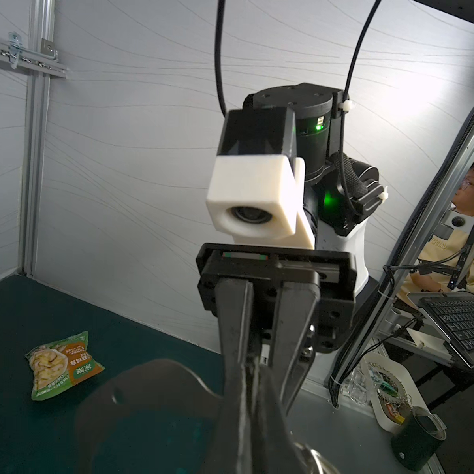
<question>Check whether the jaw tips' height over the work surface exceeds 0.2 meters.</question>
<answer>Yes.</answer>
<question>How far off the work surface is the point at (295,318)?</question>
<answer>0.510 meters.</answer>
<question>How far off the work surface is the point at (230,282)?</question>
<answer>0.502 meters.</answer>
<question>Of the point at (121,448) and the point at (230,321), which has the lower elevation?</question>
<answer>The point at (121,448).</answer>
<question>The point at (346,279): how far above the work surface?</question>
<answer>0.529 meters.</answer>
